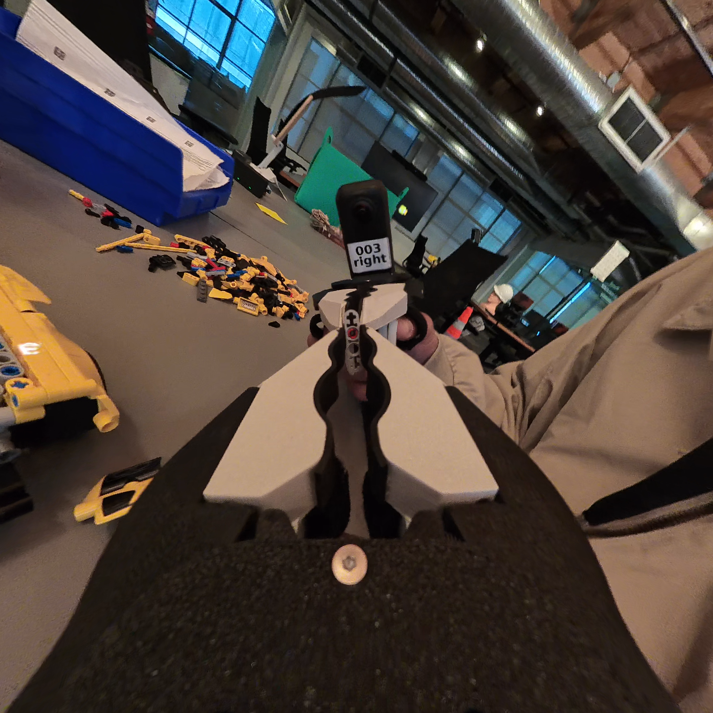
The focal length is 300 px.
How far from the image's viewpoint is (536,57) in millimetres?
2663

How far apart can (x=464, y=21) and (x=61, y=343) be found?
555.8cm

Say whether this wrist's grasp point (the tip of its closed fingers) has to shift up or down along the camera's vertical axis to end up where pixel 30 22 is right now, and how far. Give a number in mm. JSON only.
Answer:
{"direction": "up", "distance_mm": 414}

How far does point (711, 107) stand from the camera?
8.748 ft

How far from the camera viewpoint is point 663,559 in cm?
19.2

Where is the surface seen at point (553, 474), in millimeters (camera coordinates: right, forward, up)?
(184, 279, -110)

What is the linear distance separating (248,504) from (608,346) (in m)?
0.395

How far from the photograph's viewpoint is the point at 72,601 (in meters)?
0.115

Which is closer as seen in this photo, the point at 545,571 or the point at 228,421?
the point at 545,571

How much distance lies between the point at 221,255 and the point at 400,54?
6.061 meters

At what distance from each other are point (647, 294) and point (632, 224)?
19.140ft

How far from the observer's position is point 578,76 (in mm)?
2700

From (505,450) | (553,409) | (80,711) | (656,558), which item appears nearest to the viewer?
(80,711)

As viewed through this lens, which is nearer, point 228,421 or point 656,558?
point 228,421

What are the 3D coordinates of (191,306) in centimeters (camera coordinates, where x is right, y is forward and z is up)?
(-16.6, 30.1, 5.0)

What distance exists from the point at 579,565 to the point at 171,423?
21.3 centimetres

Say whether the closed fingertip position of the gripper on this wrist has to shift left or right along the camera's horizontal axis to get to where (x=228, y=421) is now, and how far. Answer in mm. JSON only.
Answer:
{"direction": "left", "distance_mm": 35}

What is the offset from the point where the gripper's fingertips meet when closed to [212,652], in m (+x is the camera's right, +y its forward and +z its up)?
(-0.020, -0.112, -0.055)

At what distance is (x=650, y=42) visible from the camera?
109.66 inches

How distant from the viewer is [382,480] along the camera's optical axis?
0.072 meters

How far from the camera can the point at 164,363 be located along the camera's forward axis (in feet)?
0.748

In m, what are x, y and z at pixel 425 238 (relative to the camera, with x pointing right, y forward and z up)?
(1.143, 4.965, 1.957)

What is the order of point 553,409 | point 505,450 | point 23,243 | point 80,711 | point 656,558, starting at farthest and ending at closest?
point 553,409, point 23,243, point 656,558, point 505,450, point 80,711

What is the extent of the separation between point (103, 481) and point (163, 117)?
0.570 metres

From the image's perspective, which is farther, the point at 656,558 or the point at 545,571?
the point at 656,558

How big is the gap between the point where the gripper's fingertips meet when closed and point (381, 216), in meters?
0.158

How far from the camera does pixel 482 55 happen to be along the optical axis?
12.659ft
